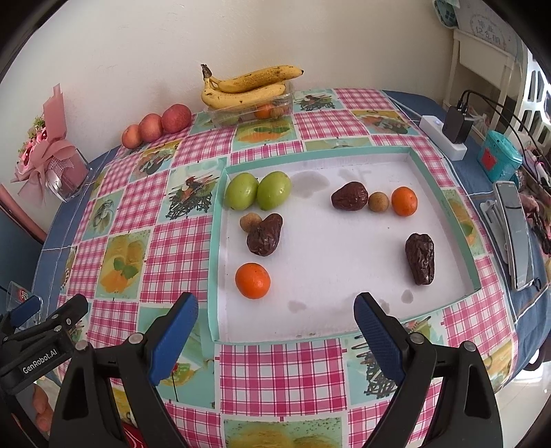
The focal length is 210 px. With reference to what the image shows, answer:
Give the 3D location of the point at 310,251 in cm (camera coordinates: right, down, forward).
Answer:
(3.9, 1.5, 22.6)

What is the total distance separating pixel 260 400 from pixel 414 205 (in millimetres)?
264

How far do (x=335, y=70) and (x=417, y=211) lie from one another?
0.42 metres

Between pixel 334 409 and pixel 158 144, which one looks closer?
pixel 334 409

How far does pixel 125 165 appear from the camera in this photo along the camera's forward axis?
39.5 cm

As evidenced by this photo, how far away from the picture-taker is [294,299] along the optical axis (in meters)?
0.20

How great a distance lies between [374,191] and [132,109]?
65.0 centimetres

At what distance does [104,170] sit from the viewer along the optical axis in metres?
0.42

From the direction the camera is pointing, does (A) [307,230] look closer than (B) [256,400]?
No

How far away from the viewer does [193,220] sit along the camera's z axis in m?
0.28

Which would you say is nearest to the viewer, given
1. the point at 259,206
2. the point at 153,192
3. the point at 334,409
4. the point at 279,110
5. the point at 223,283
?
the point at 334,409

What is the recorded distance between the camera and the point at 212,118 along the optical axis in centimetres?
36.0

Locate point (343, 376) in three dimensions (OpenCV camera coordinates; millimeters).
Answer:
(64, 129, 158)

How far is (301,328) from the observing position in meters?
0.19

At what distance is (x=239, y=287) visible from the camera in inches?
7.59

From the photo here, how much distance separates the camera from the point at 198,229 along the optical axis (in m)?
0.27

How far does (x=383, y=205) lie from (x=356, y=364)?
174 millimetres

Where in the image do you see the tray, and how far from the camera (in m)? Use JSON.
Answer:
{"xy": [215, 272], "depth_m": 0.215}
